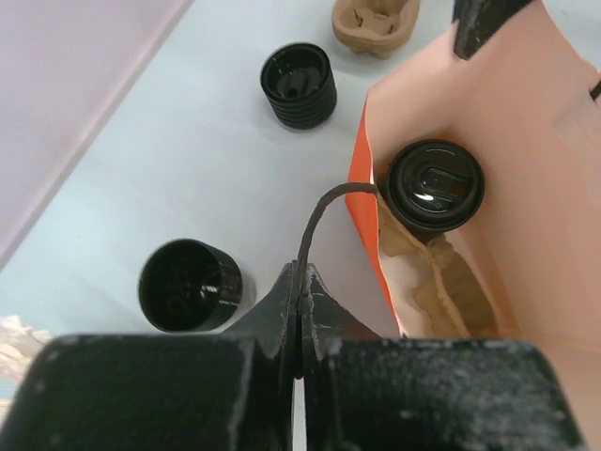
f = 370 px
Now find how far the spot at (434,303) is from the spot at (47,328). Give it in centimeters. 51.9 centimeters
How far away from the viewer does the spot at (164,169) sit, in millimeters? 542 millimeters
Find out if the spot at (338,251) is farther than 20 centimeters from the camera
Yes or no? Yes
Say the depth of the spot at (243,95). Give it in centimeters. 54.8 centimeters
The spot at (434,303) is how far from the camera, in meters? 0.371 meters
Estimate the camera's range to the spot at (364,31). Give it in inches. 18.4 inches
